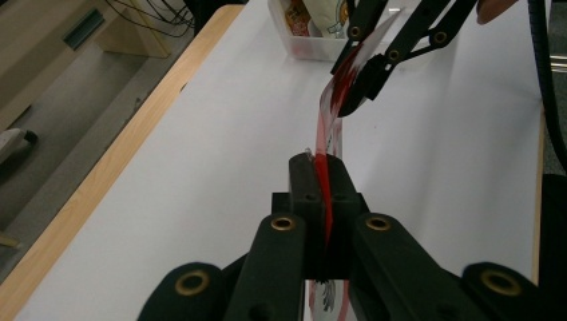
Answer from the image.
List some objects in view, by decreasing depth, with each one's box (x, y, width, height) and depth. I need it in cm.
- clear plastic bin: [267, 0, 166, 67], 43.9 cm
- snack packet: [285, 0, 25, 36], 41.1 cm

